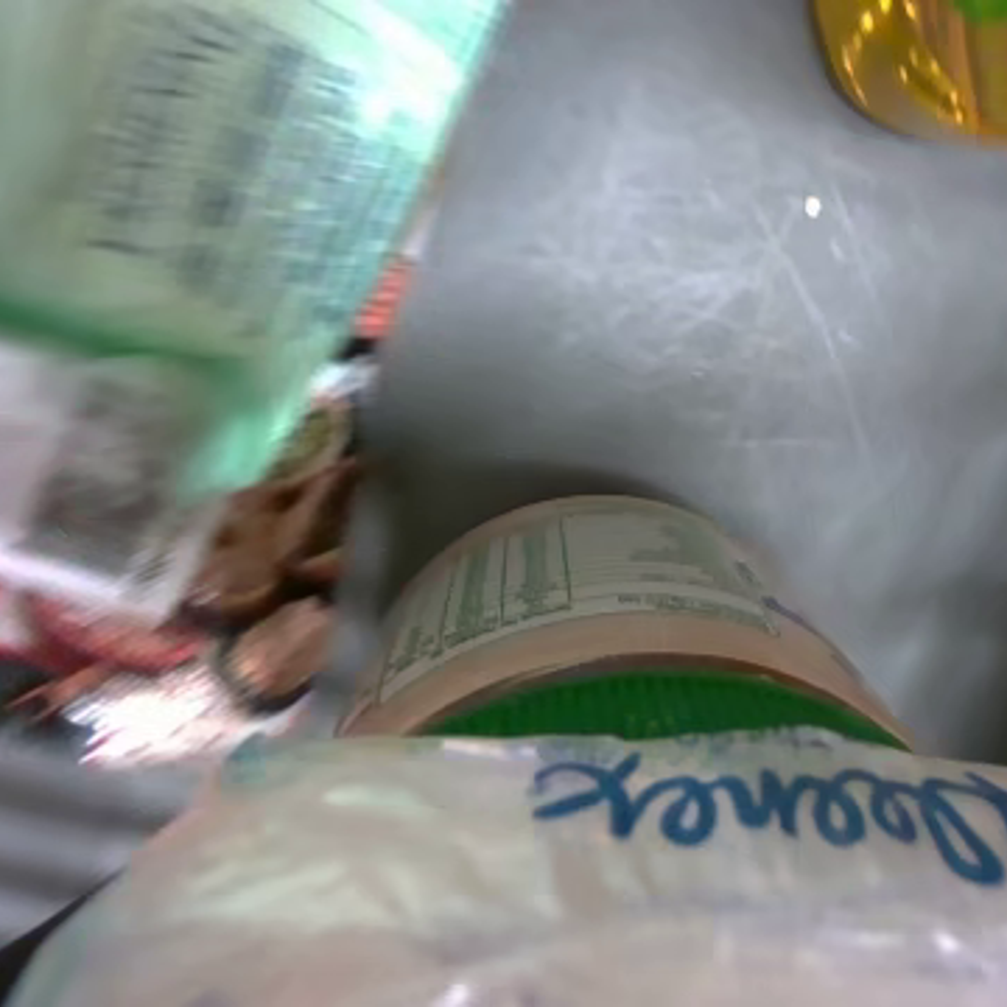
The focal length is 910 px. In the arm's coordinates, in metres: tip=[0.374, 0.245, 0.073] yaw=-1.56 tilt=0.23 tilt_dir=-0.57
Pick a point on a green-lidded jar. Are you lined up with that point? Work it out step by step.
Green-lidded jar: at (566, 605)
Spot straight below the gripper: (582, 641)
Offset right in the picture ≈ -0.006 m
Offset up in the picture ≈ 0.024 m
Picture right, in the arm's axes = (cos(yaw), sin(yaw)) = (cos(-1.56), sin(-1.56)) = (0.011, -1.000)
Picture up, in the arm's axes = (-sin(yaw), cos(yaw)) = (1.000, 0.011)
Move = offset right · picture right + offset up · picture up = -0.006 · (0.011, -1.000) + 0.024 · (1.000, 0.011) = (0.024, 0.006) m
Target = tip + move = (0.374, 0.245) + (0.024, 0.006) = (0.398, 0.251) m
Distance to move = √(0.024² + 0.006²) = 0.025 m
Lined up (within 0.02 m)? 0.025 ≥ 0.02, so no
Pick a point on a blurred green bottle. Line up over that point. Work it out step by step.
Blurred green bottle: at (149, 194)
Spot straight below the gripper: (582, 641)
Offset right in the picture ≈ -0.037 m
Offset up in the picture ≈ 0.062 m
Picture right, in the arm's axes = (cos(yaw), sin(yaw)) = (cos(-1.56), sin(-1.56)) = (0.011, -1.000)
Picture up, in the arm's axes = (-sin(yaw), cos(yaw)) = (1.000, 0.011)
Move = offset right · picture right + offset up · picture up = -0.037 · (0.011, -1.000) + 0.062 · (1.000, 0.011) = (0.062, 0.038) m
Target = tip + move = (0.374, 0.245) + (0.062, 0.038) = (0.436, 0.283) m
Distance to move = √(0.062² + 0.038²) = 0.073 m
Lined up before moving (within 0.02 m)? 0.073 ≥ 0.02, so no
